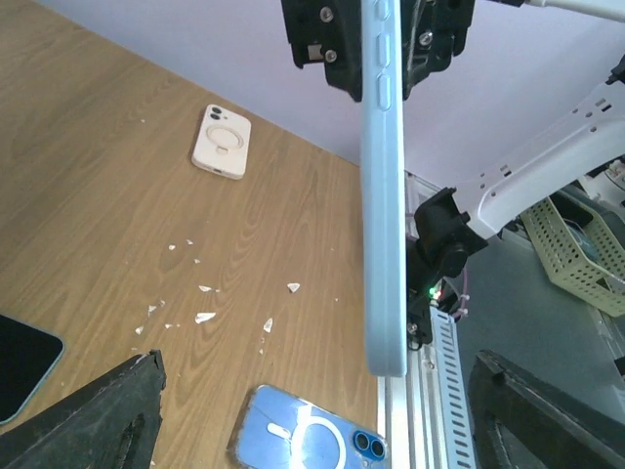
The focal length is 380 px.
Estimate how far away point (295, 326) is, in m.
0.436
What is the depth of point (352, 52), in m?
0.161
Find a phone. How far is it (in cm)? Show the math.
Pixel: (220, 151)
Edge pixels: (199, 133), (247, 149)
Span in pixels = √((247 − 199)² + (149 − 133)²) = 51 px
Actual span ≈ 7.3 cm
Distance = focal length × actual span / span in pixels = 380 × 7.3 / 51 = 54.4 cm
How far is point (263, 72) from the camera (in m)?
0.693
